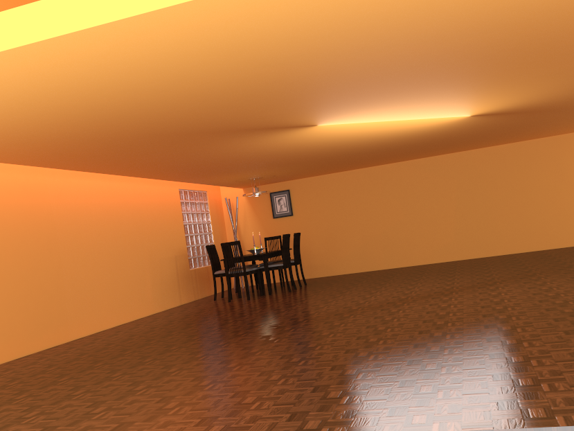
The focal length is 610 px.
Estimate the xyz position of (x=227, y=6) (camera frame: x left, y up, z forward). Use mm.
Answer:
(242, 850, 2509)

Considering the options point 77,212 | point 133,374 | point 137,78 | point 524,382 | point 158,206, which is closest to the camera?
point 524,382

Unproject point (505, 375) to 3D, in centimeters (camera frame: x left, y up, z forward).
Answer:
(-98, -72, 274)

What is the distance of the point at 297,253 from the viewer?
363 inches

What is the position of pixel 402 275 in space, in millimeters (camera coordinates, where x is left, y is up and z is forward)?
(-1615, -837, 8567)

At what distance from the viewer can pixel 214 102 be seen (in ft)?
13.6

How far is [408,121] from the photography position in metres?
6.08

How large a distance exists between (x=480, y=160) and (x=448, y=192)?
703 millimetres

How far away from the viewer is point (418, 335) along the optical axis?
400cm

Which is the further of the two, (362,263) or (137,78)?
(362,263)

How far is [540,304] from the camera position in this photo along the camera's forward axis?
4.51 meters

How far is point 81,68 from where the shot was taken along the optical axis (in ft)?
9.95

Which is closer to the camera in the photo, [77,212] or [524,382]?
[524,382]

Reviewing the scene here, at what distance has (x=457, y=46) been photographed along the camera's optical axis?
11.8 ft

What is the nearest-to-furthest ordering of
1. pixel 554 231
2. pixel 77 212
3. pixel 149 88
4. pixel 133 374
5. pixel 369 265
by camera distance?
pixel 149 88 < pixel 133 374 < pixel 77 212 < pixel 554 231 < pixel 369 265

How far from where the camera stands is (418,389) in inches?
107

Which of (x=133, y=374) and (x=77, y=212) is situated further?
(x=77, y=212)

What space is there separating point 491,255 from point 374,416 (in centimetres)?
782

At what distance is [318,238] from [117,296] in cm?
409

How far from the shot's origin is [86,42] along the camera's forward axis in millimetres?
2686

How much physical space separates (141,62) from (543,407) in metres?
2.37

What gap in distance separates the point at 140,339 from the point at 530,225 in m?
6.48

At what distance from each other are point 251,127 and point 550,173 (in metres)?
6.08
